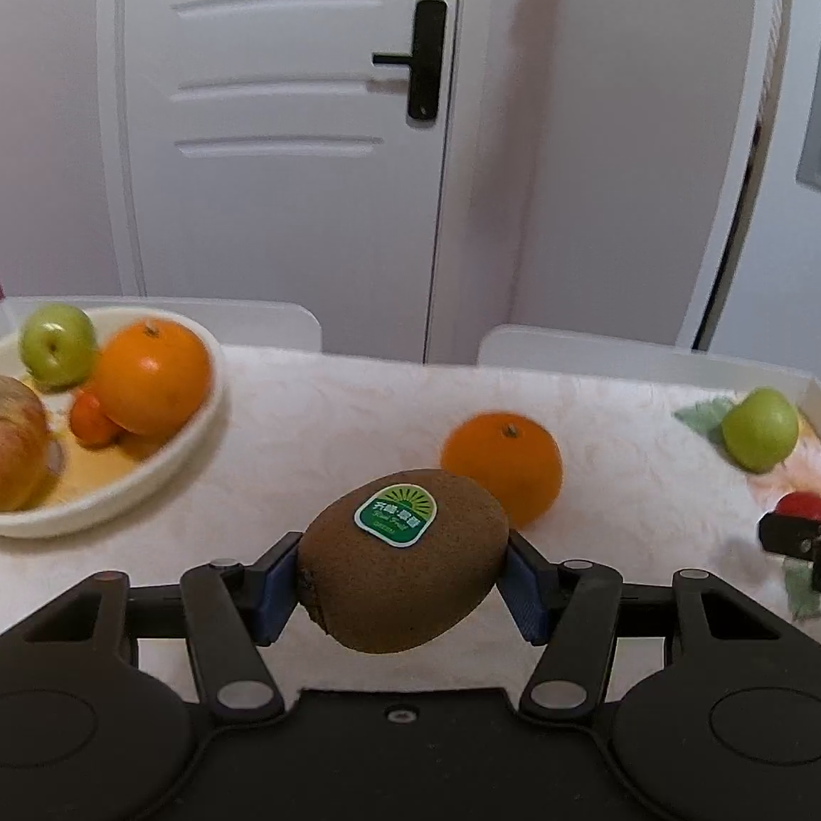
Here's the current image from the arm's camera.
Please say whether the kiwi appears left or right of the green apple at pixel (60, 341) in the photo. Right.
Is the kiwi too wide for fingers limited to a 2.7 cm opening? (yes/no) Yes.
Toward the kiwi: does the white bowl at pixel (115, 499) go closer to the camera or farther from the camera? Closer.
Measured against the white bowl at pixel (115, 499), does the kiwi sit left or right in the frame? Right.
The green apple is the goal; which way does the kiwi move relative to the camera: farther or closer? Farther.
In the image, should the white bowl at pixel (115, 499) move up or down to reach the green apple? Up.
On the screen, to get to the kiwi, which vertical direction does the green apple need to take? Down.
